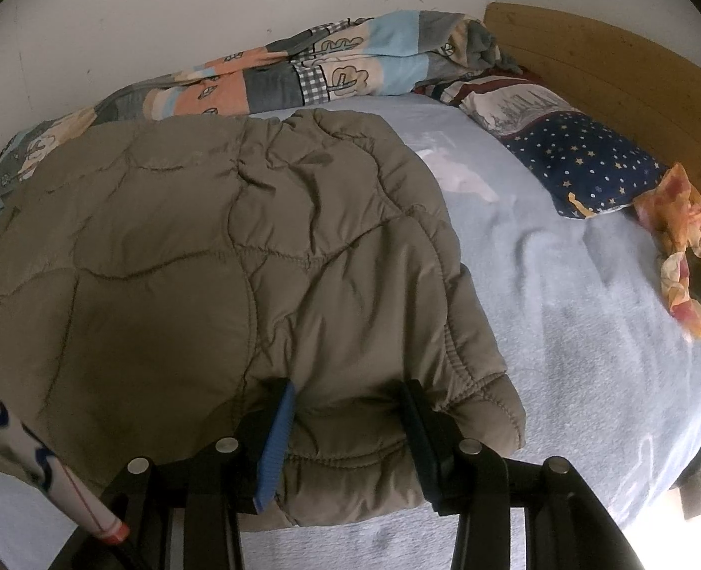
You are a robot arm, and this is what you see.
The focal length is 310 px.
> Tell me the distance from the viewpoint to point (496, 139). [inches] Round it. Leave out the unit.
20
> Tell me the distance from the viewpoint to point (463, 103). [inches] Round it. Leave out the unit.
24
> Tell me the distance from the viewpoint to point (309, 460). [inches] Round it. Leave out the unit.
4
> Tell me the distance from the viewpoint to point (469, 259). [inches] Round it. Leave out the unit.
10
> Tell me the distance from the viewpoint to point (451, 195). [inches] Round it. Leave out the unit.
13
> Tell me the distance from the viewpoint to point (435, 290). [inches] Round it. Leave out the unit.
5
